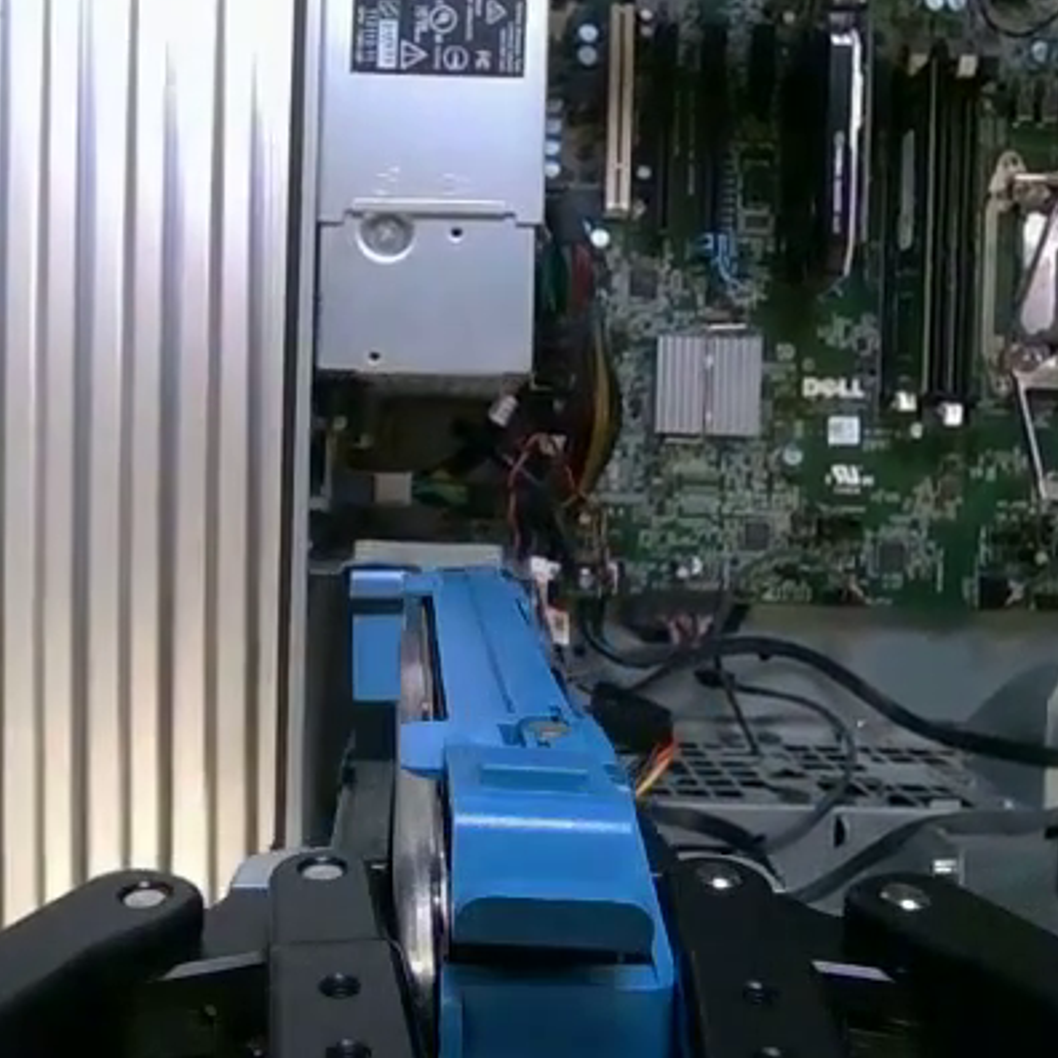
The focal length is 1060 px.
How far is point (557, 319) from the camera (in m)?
0.398
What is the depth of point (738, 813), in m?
0.376
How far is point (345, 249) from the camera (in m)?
0.309
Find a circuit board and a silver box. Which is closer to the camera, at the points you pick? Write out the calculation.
Circuit board: pixel (848, 490), depth ≈ 45.1 cm
Silver box: pixel (434, 94), depth ≈ 30.7 cm
Depths: 30.7 < 45.1
Closer to the camera: silver box
